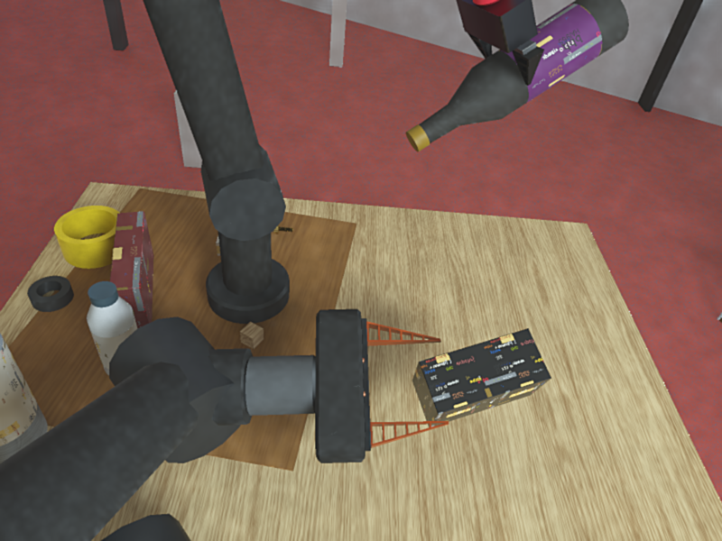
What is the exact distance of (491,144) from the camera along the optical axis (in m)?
2.827

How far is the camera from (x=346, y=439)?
51.7cm

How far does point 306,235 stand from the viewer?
0.938 meters

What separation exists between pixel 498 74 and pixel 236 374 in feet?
1.531

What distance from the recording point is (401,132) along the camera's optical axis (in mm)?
2833

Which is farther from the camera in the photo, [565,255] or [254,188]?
[565,255]

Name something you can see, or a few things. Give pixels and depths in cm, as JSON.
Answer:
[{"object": "bottle", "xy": [108, 320], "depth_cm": 63.0}, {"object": "box", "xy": [479, 377], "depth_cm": 53.4}, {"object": "cube", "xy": [252, 335], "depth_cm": 73.5}]

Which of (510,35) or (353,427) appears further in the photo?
(510,35)

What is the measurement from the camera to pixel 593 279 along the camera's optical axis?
36.39 inches

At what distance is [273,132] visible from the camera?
271.9 centimetres

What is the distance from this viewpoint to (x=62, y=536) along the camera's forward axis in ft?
1.062

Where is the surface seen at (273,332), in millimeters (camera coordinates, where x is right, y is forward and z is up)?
(-123, 771, -87)

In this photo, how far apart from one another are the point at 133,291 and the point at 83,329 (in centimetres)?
11.5

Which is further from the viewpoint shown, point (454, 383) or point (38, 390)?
point (38, 390)

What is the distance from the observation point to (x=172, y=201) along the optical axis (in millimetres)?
976

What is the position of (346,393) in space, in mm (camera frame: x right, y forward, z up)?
(-15, 535, -120)

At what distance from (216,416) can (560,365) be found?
1.595 ft

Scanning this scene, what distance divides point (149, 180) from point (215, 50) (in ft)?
6.340
